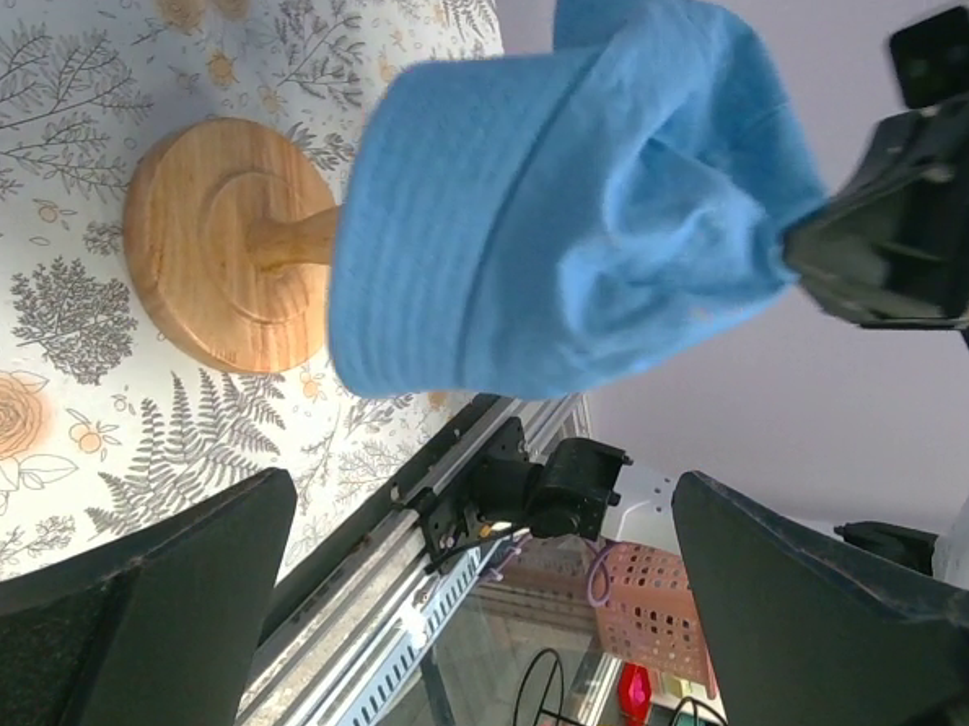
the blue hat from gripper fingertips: 0.117 m.
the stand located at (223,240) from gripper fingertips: 0.282 m.
